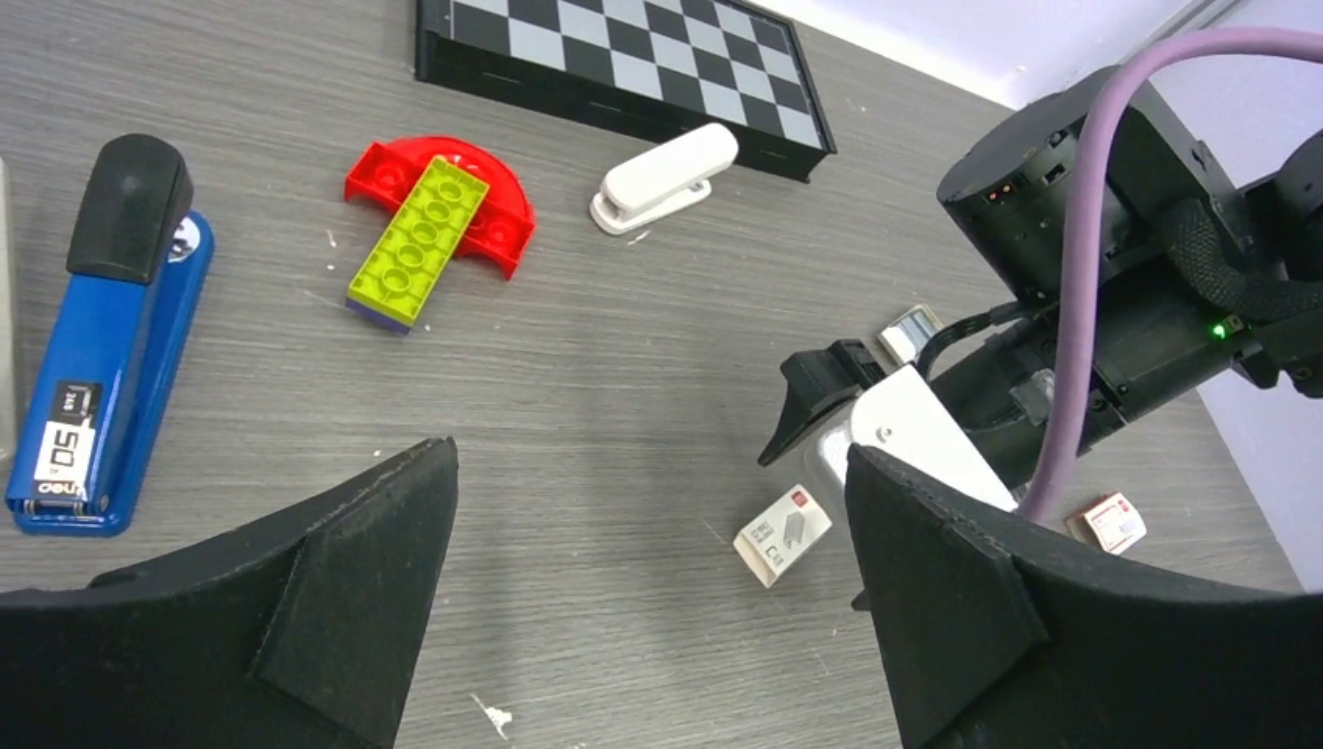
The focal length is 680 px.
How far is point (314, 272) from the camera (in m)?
0.332
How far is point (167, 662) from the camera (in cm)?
6.2
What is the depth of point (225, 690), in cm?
7.0
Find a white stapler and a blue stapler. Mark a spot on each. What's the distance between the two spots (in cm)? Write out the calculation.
White stapler: at (663, 177), depth ≈ 41.8 cm
Blue stapler: at (109, 344), depth ≈ 23.8 cm
Gap across the image ≈ 22.8 cm
Depth gap = 41.8 − 23.8 = 18.0 cm
Distance = √(gap across the image² + depth gap²) = √(22.8² + 18.0²) = 29.0 cm
